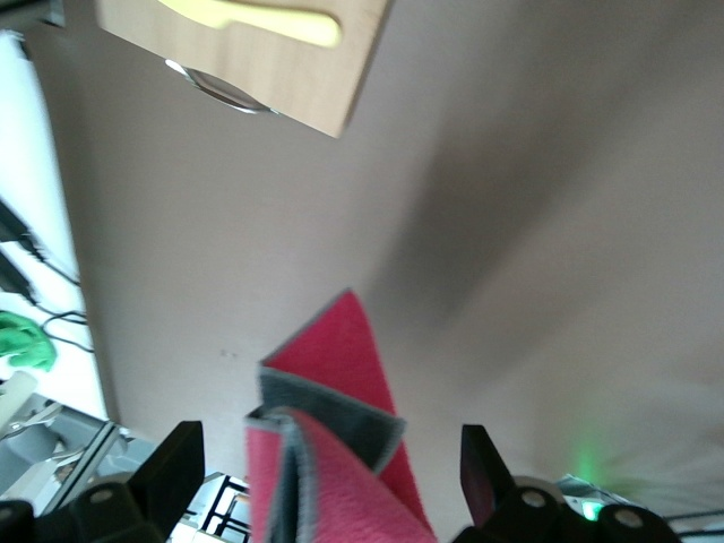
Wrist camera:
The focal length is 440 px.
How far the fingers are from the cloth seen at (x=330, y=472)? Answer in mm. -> 14
